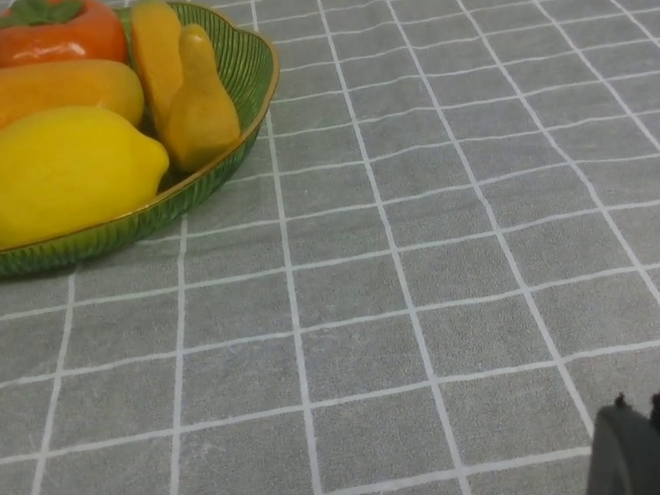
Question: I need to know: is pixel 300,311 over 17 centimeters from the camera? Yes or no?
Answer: Yes

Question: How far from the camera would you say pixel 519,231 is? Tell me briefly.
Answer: 33.3 centimeters.

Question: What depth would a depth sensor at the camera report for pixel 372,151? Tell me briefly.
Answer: Roughly 39.7 centimeters.

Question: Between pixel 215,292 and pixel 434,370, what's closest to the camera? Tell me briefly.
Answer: Pixel 434,370 is nearer the lens.

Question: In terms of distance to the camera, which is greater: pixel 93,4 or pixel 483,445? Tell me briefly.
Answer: The farther one is pixel 93,4.

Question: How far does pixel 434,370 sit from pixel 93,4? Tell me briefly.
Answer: Estimated: 28.5 centimeters.

